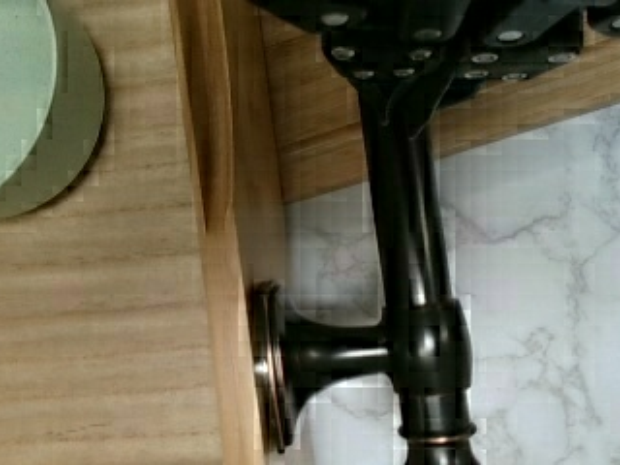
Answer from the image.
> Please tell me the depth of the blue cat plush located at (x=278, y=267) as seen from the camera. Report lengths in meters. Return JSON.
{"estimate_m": null}
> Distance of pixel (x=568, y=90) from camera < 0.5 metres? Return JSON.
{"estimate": true}
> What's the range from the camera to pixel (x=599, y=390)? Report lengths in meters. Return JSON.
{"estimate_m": 0.271}
